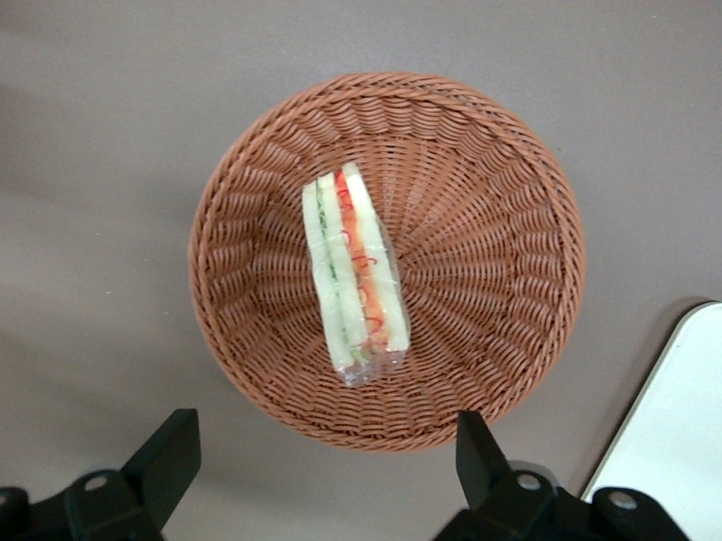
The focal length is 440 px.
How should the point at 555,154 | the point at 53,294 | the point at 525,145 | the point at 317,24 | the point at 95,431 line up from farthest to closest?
the point at 95,431
the point at 53,294
the point at 555,154
the point at 317,24
the point at 525,145

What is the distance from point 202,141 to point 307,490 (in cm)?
34.8

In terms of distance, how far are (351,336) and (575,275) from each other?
175mm

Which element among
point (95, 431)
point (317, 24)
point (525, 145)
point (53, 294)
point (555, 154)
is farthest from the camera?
point (95, 431)

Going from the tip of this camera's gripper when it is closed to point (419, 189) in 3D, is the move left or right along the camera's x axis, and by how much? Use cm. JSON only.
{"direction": "right", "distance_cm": 5.5}

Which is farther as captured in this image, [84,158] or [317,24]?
[84,158]

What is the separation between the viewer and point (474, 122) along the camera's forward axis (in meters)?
0.297

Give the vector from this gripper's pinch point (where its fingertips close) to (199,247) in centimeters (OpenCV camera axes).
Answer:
(-11.0, -7.4, 15.9)

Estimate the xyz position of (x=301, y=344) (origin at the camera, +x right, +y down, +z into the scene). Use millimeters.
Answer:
(-55, 60, 385)

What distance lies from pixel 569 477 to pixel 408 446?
7.51 inches

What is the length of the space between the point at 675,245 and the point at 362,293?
0.939 ft

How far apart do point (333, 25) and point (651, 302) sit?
0.355 metres

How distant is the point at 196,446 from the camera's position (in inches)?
5.81

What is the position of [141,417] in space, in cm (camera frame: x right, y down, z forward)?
(-21.6, 13.7, 42.3)

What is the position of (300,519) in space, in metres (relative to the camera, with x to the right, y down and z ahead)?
(-0.066, 0.253, 0.453)

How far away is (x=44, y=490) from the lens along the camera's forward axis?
1.467 ft

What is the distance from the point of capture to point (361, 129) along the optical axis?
13.04 inches

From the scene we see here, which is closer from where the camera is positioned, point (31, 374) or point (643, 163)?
point (643, 163)

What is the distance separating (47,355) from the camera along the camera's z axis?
40.7 cm

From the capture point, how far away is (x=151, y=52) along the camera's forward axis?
0.336 metres

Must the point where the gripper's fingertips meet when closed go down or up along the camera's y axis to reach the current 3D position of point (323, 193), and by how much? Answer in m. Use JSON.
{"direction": "up", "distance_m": 0.113}

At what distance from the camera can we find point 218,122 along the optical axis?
349 mm

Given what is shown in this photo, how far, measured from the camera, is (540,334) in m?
0.341

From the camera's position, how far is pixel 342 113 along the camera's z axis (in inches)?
12.10

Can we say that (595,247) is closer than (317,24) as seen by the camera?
No

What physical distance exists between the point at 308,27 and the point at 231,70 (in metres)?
0.068

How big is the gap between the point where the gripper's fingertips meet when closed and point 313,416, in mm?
217
